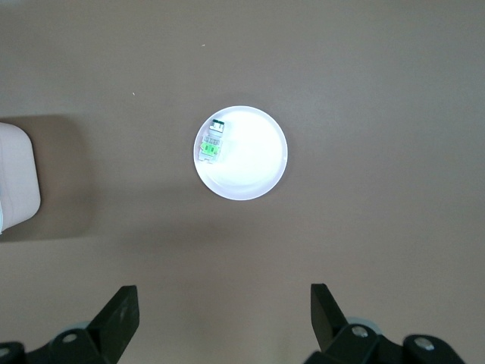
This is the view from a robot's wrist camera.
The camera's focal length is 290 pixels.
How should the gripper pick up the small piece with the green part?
Close the fingers gently on its long sides and lift it straight up so the dish underneath isn't tipped.
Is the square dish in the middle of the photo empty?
The dish in the middle is round, not square, and it has a small piece with a green part in it.
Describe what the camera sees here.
A round white dish sits on a plain grey-brown surface, with a small clear, green and dark piece near its left edge. Part of a white rounded object shows at the left side of the photo. Two black gripper fingers reach in from the bottom corners.
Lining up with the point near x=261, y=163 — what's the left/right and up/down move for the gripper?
right by 2in / up by 2in
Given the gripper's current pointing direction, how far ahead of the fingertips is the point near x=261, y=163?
~17in
